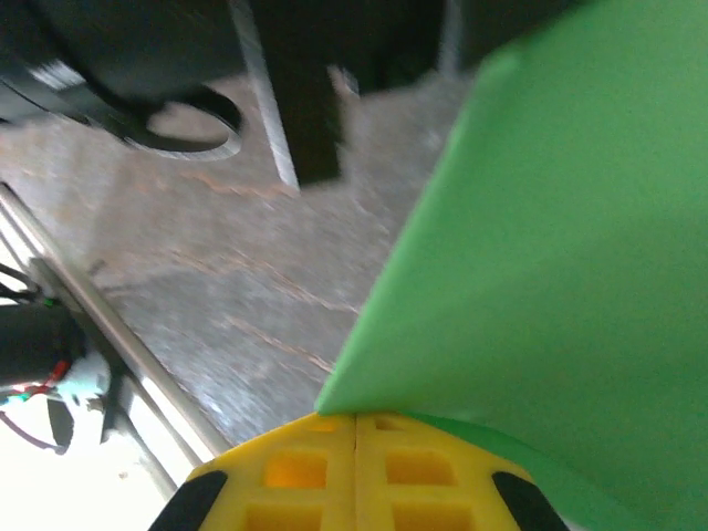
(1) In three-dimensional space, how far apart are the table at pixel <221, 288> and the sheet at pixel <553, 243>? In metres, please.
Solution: 0.161 metres.
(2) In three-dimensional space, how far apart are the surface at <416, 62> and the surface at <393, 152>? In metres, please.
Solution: 0.056 metres.
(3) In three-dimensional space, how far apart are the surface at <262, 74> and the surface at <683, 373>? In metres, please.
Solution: 0.098 metres.
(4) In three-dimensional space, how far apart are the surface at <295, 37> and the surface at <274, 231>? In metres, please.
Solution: 0.131 metres.
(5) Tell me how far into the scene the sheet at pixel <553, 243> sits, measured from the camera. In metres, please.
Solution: 0.094 metres.
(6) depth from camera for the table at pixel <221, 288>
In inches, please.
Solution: 8.3 inches.
